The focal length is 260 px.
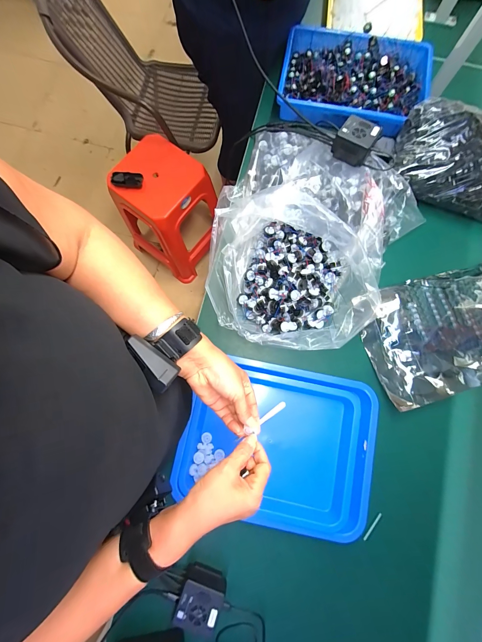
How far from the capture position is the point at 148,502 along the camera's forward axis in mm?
325

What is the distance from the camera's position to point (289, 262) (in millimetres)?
548

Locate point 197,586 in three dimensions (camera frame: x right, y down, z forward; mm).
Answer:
(-80, 483, 469)

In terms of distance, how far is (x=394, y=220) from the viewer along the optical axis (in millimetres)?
584

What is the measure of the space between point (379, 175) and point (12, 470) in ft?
2.346

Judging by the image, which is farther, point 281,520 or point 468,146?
point 468,146

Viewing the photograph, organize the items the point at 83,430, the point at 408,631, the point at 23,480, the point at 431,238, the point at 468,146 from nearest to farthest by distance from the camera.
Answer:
the point at 23,480 < the point at 83,430 < the point at 408,631 < the point at 468,146 < the point at 431,238

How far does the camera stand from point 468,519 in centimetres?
56.0

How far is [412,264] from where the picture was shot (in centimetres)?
77.4

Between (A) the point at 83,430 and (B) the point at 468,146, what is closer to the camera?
(A) the point at 83,430

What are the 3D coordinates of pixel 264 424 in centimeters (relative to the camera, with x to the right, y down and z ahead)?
(4.9, 21.6, 54.3)

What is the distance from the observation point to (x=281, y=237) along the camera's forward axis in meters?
0.579

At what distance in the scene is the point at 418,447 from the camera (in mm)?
567

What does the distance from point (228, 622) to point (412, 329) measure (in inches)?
27.01

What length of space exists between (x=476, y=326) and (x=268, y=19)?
85.0 cm

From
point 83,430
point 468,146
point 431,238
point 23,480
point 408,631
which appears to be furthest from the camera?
point 431,238

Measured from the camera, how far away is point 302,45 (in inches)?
29.32

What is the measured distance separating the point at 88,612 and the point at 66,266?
1.129 ft

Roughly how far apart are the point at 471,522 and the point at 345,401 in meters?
0.382

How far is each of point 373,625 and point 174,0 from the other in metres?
1.516

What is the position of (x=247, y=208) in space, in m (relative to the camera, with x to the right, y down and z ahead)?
(0.011, -0.209, 0.481)

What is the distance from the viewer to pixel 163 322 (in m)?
0.313

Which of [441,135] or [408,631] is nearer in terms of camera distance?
[408,631]
